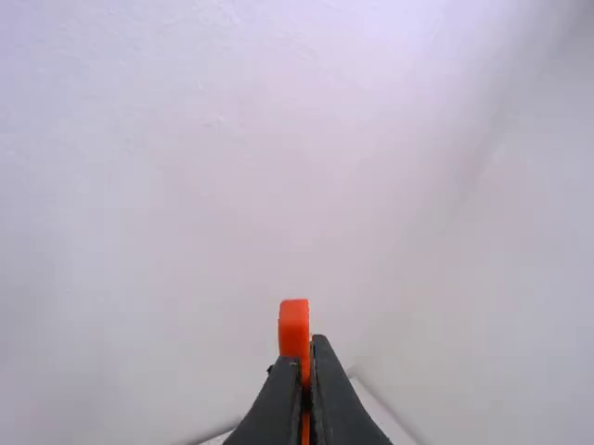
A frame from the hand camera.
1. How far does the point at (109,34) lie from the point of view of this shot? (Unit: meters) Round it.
Approximately 0.26 meters.
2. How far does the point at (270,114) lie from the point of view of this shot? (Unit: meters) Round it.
Approximately 0.39 meters.
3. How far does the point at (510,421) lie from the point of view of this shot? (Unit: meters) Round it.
Approximately 0.79 meters.
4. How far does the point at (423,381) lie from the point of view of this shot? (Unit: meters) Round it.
Approximately 0.92 meters.
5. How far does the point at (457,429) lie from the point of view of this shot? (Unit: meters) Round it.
Approximately 0.86 meters.
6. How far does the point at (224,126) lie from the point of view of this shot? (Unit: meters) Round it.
Approximately 0.37 meters.
